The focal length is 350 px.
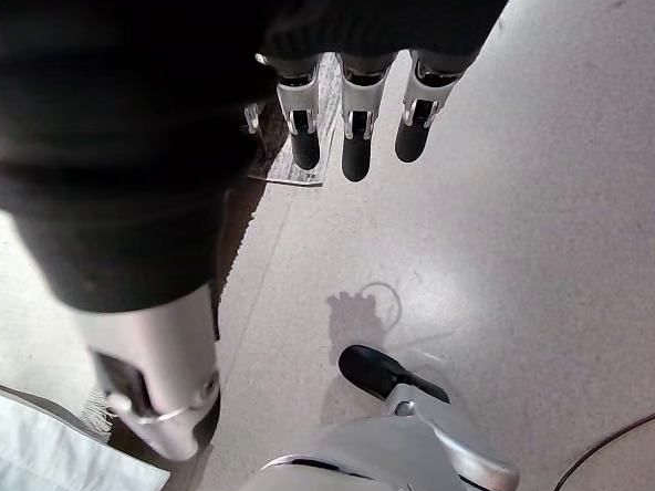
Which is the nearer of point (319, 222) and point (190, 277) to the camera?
point (190, 277)

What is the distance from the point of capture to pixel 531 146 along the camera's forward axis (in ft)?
2.146

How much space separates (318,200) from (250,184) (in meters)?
0.147

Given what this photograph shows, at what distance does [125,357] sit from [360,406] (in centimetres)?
58.5

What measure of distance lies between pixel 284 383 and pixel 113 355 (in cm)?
58.6

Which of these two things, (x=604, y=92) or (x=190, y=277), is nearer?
(x=190, y=277)

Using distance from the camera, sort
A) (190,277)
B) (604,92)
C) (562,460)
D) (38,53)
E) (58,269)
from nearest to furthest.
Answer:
(38,53) < (58,269) < (190,277) < (562,460) < (604,92)

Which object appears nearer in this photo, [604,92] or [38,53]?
[38,53]

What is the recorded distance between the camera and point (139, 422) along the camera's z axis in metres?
0.127

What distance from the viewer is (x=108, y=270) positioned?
0.074 m

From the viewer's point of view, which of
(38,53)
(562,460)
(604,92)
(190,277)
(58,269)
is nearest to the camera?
(38,53)

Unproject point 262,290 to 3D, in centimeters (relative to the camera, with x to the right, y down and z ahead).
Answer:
(-12.8, 8.8, 67.8)

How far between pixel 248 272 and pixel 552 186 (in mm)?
574

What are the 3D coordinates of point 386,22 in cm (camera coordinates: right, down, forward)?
(1.2, -4.4, 7.2)

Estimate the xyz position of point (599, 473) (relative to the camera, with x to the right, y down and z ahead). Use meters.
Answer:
(0.413, 0.348, 0.538)

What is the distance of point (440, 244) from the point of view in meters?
0.644

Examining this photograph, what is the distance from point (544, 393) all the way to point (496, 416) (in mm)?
84

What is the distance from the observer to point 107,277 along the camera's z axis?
0.075 m

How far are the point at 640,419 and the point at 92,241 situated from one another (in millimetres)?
758

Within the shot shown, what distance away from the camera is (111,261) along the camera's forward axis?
0.237ft

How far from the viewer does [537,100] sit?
0.671 meters

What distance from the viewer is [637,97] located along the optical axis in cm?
65.2

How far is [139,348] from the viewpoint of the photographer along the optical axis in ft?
0.356
